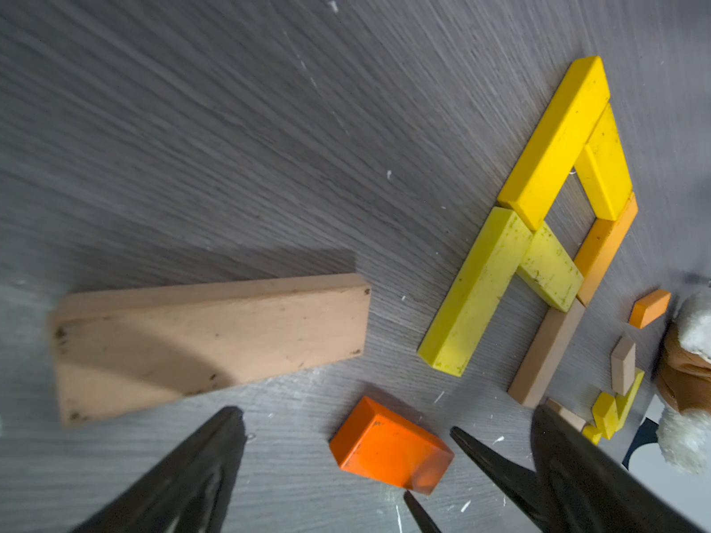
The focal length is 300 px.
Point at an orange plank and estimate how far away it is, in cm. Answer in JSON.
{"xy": [607, 234], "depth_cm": 23.4}
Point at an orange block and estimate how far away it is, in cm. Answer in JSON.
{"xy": [381, 448], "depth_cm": 14.7}
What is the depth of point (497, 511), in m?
0.300
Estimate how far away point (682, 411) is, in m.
0.470
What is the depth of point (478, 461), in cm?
16.7
